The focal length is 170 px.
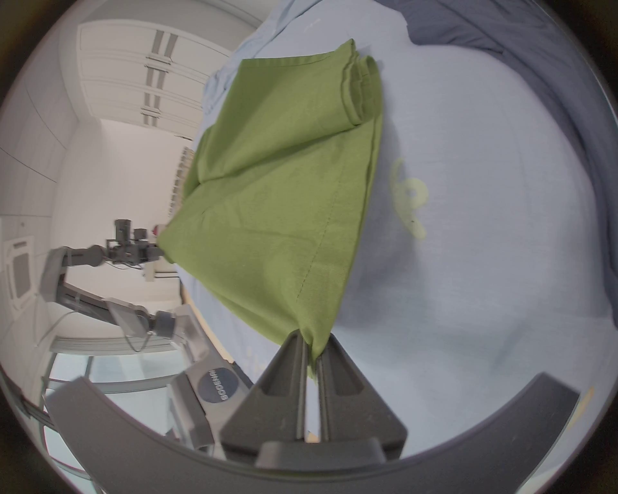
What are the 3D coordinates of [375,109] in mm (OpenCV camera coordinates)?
(46, -96, 91)

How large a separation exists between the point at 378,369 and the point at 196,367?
0.351 m

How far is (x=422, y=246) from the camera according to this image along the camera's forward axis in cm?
7.9

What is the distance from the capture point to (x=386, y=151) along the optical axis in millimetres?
94

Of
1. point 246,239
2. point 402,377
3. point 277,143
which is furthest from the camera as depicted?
point 246,239

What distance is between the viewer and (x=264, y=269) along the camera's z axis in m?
0.137

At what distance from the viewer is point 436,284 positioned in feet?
0.239

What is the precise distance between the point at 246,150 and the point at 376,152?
0.136 meters

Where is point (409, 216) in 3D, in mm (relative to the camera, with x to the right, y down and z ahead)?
(57, -17, 85)

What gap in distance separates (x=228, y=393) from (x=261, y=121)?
38.1 centimetres

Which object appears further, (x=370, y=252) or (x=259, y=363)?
(x=259, y=363)

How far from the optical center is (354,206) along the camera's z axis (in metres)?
0.097

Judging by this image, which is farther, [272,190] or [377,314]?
[272,190]

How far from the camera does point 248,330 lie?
0.186 m

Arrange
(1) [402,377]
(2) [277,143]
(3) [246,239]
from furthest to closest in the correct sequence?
(3) [246,239]
(2) [277,143]
(1) [402,377]

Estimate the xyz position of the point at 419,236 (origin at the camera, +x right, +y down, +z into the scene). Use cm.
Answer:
(6.0, -0.6, 8.1)

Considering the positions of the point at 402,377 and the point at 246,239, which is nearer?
the point at 402,377

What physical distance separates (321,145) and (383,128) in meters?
0.048

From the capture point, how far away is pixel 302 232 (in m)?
0.118

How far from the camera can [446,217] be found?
7.1 cm

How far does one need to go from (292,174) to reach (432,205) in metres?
0.105

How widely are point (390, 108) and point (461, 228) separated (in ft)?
0.313

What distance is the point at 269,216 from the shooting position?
143mm
